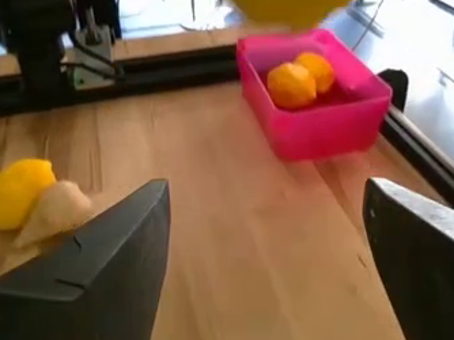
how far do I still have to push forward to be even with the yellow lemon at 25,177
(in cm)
24.1 cm
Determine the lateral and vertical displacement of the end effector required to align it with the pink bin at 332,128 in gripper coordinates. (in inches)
3.3 in right; 4.1 in down
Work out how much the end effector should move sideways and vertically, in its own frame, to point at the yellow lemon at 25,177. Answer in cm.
19.1 cm left; 12.1 cm down
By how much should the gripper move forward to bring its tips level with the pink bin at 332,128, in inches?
12.2 in
